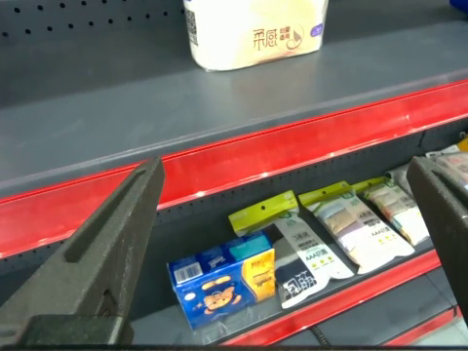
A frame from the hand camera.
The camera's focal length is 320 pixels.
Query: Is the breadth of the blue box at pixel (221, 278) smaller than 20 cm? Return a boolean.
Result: true
